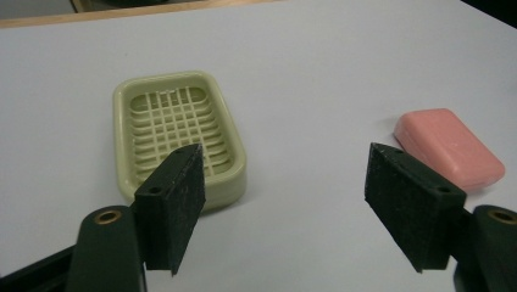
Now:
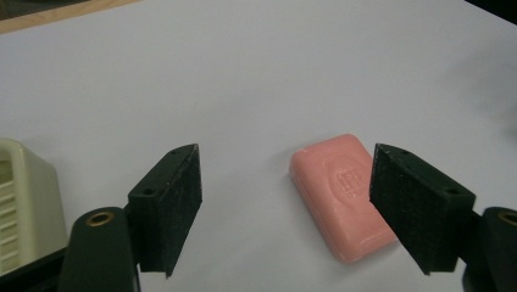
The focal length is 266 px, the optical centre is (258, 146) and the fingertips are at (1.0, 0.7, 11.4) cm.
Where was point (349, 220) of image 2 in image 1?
[455, 159]
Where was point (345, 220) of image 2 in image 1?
[453, 159]
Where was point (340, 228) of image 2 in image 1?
[449, 164]
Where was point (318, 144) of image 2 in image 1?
[422, 111]
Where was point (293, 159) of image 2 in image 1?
[401, 120]
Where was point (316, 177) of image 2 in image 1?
[424, 131]
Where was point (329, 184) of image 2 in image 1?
[435, 136]
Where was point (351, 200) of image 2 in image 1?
[454, 147]
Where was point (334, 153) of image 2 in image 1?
[436, 118]
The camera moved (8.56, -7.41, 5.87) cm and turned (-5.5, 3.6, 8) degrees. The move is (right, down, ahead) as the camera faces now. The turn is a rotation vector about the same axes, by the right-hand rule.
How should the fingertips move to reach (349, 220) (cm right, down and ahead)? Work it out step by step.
Match in image 1: (455, 159)
Lens distortion: small
Corrected for the turn = (455, 159) rotated by (5.5, -3.6, -8) degrees = (429, 108)
Parallax in y = 108 - 220 = -112 px
Pixels from centre = 108 - 146 = -38 px
Depth = (focal length × move down - pixels from centre × move ahead) / parallax = (266 × (-7.41) - (-38) × 5.87) / (-112) = (-1971.06 - (-223.06)) / (-112) = -1748 / (-112) = 15.6 cm
Right of the camera = (x - centre x) × depth / focal length = (349 - 258) × 15.6 / 266 = 5.3 cm
Down from the camera = (y - centre y) × depth / focal length = (220 - 146) × 15.6 / 266 = 4.3 cm
Offset = (right, down, depth) - fingertips = (5.3, 4.3, 15.6) - (1.0, 0.7, 11.4) = (4.3, 3.6, 4.2) cm
Is that point where the fingertips would close? no
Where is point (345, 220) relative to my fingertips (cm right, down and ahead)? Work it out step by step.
Match in image 1: (453, 159)
Lens distortion: small
Corrected for the turn = (453, 159) rotated by (5.5, -3.6, -8) degrees = (427, 108)
Parallax in y = 108 - 220 = -112 px
Pixels from centre = 108 - 146 = -38 px
Depth = (focal length × move down - pixels from centre × move ahead) / parallax = (266 × (-7.41) - (-38) × 5.87) / (-112) = (-1971.06 - (-223.06)) / (-112) = -1748 / (-112) = 15.6 cm
Right of the camera = (x - centre x) × depth / focal length = (345 - 258) × 15.6 / 266 = 5.1 cm
Down from the camera = (y - centre y) × depth / focal length = (220 - 146) × 15.6 / 266 = 4.3 cm
Offset = (right, down, depth) - fingertips = (5.1, 4.3, 15.6) - (1.0, 0.7, 11.4) = (4.1, 3.6, 4.2) cm
Is that point where the fingertips would close? no
